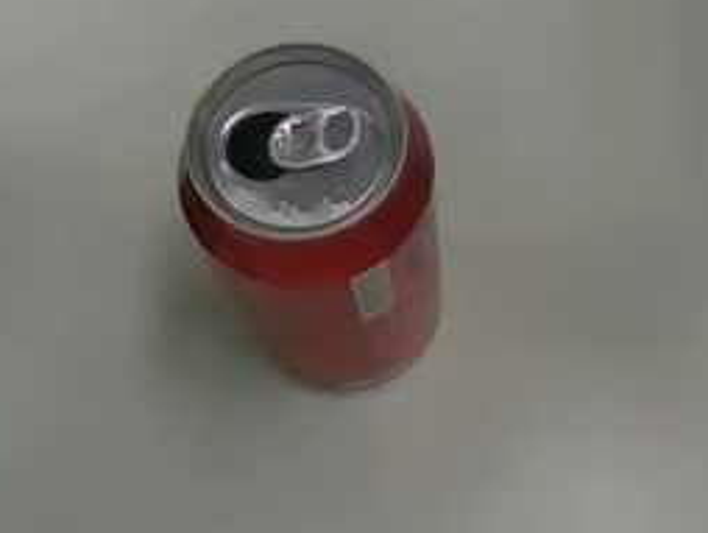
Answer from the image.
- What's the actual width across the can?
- 61 millimetres.
